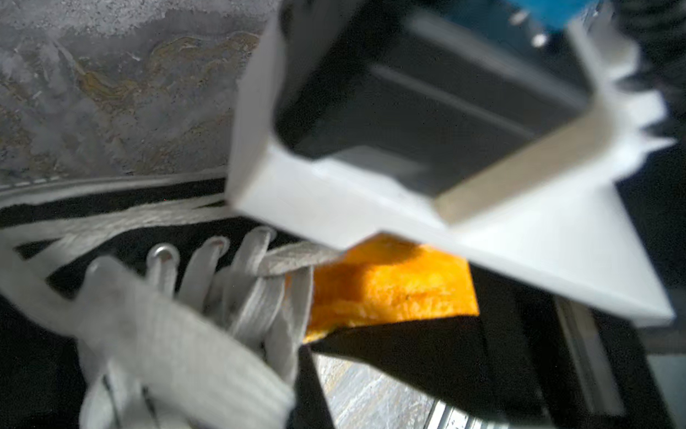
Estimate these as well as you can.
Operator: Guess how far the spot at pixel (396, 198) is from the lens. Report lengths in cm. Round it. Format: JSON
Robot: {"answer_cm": 7}
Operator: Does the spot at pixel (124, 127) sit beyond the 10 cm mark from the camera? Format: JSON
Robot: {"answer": true}
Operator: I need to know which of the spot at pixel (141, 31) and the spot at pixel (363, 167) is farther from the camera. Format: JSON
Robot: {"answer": "spot at pixel (141, 31)"}
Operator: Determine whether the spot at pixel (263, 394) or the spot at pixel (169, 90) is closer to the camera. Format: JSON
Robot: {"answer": "spot at pixel (263, 394)"}
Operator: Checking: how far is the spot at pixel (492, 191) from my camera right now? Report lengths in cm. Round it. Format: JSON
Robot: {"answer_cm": 6}
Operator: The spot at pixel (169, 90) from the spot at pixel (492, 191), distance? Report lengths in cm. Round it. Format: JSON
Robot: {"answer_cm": 20}
